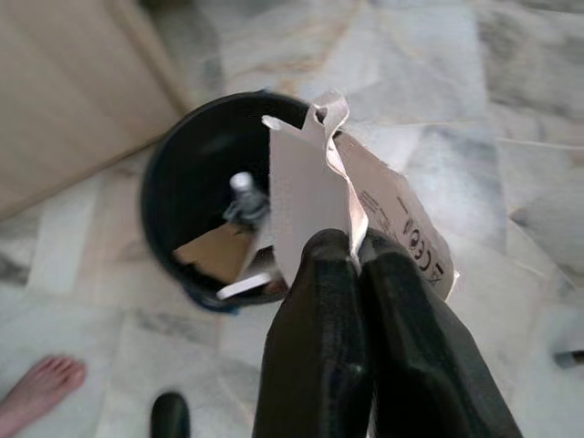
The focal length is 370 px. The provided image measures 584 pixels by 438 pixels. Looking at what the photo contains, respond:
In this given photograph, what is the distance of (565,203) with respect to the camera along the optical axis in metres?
0.794

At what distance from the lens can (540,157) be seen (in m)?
0.823

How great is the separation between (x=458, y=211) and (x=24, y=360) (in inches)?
37.28

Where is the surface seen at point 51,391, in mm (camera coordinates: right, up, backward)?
(-454, -330, -711)

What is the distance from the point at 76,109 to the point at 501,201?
83.6 centimetres

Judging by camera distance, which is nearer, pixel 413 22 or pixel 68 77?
pixel 68 77

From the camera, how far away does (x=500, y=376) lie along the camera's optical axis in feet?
2.300

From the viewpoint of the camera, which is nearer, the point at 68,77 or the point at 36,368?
the point at 68,77

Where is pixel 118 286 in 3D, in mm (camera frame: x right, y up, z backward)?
(-365, -146, -790)

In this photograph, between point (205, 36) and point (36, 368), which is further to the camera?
point (205, 36)

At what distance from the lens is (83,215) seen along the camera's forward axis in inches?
33.33

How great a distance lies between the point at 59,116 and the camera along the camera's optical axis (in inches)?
23.64

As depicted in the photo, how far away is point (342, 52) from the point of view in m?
0.892

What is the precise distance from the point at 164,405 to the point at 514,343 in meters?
0.674

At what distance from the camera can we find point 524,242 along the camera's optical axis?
2.514 ft

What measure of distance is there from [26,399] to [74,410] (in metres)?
0.086

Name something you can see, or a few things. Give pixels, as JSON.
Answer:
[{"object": "crumpled white paper wrapper", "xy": [305, 195]}]

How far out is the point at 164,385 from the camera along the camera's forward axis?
72.2 centimetres
